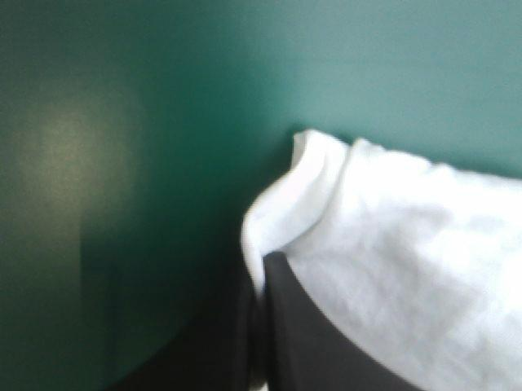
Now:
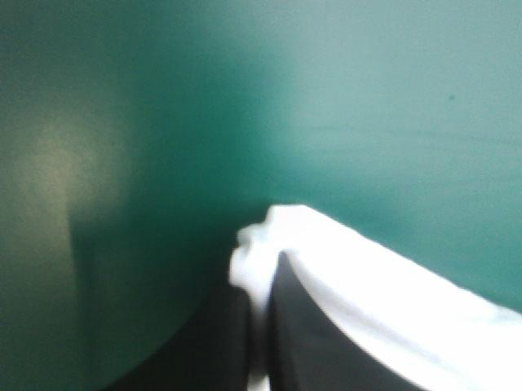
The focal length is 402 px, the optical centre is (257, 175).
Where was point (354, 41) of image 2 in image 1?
out of view
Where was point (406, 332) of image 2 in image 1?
out of view
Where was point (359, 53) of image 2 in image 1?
out of view
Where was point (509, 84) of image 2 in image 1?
out of view
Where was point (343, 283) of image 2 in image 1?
[516, 230]
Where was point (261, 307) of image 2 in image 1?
moved
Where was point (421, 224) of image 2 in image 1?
out of view
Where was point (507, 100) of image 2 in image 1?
out of view
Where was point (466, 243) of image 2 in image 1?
out of view
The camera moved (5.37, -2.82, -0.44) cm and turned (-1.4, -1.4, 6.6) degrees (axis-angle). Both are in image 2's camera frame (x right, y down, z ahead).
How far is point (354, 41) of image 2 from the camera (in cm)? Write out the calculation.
Match in image 1: out of view, so can't triangulate
Estimated depth ≈ 10.6 cm
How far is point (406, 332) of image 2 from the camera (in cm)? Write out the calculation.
Match in image 1: out of view, so can't triangulate
Estimated depth ≈ 12.7 cm
